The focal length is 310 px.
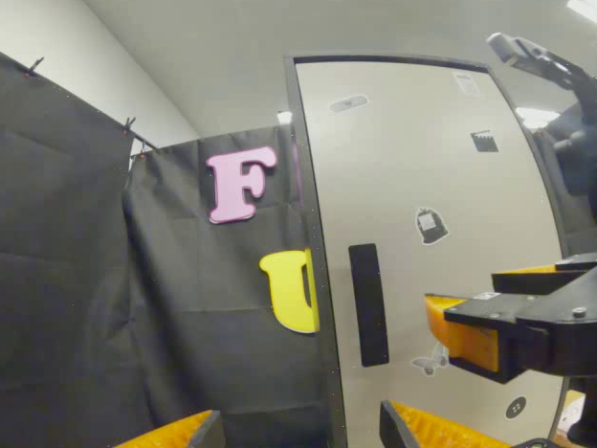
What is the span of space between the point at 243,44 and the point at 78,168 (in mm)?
1559

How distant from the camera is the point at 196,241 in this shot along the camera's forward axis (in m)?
1.164

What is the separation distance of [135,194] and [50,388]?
38.64 inches

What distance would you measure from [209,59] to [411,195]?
225.2cm

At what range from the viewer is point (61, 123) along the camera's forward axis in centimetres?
89.9

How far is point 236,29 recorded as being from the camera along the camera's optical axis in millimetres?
1663

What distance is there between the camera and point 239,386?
980 mm

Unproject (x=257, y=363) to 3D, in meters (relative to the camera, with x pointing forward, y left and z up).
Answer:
(1.006, 0.147, -0.577)

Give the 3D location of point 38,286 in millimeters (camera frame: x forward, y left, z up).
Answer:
(690, 822, -204)

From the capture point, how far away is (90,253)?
37.41 inches

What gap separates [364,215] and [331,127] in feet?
0.481

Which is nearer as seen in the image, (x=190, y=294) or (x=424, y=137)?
(x=424, y=137)

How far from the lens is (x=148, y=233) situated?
1177mm

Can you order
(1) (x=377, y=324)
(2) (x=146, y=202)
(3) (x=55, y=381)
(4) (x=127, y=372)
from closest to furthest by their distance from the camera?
1. (1) (x=377, y=324)
2. (3) (x=55, y=381)
3. (4) (x=127, y=372)
4. (2) (x=146, y=202)

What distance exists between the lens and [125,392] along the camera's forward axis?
0.833m

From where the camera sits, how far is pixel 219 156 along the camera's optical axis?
1287 mm

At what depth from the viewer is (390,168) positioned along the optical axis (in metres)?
0.382

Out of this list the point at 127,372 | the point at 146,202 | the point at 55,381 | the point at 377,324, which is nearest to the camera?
the point at 377,324

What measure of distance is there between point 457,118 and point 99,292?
1205 mm

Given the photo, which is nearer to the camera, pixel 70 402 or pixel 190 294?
pixel 70 402

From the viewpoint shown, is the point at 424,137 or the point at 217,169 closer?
the point at 424,137

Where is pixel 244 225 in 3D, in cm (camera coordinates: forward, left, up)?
(117.3, 20.9, -0.5)

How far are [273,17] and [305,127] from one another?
6.082ft
